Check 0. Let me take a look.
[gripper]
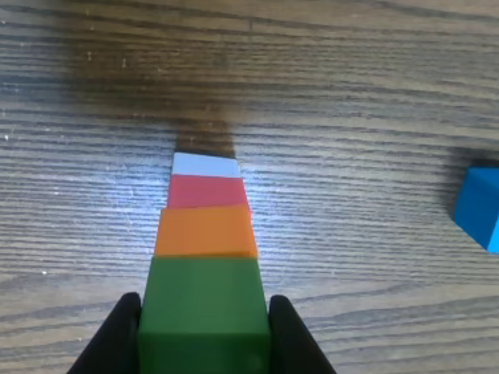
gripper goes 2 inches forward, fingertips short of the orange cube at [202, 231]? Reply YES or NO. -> NO
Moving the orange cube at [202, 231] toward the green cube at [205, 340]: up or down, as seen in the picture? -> down
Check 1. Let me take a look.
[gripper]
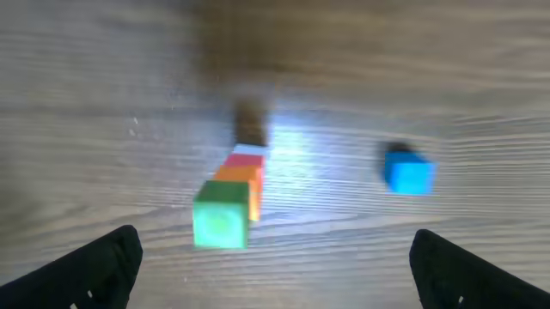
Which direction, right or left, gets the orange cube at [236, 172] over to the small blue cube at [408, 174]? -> right
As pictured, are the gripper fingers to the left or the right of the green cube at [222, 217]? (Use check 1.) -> right
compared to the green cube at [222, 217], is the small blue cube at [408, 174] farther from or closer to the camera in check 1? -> farther
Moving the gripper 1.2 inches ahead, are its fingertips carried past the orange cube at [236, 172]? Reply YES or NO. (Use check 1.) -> NO
